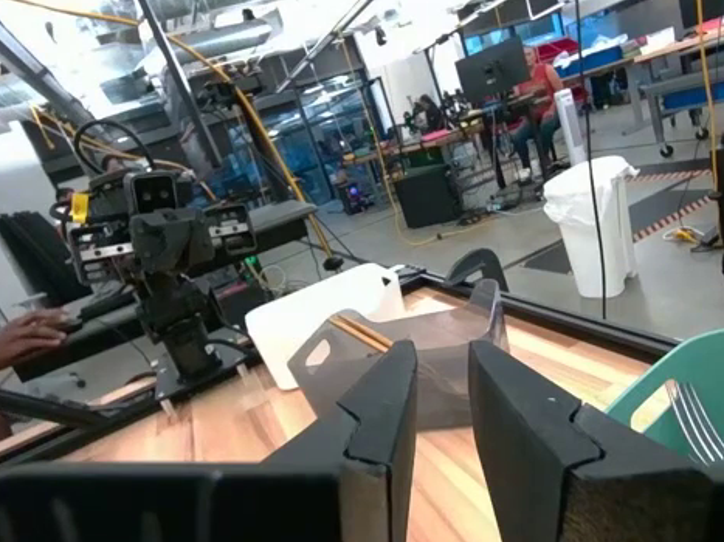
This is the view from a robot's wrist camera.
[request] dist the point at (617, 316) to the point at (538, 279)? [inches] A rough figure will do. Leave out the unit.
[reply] 24
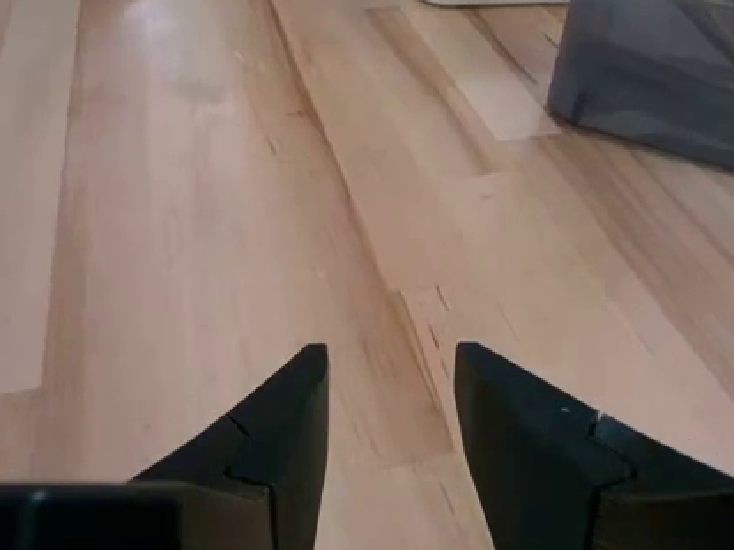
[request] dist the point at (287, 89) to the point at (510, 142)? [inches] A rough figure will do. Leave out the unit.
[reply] 5
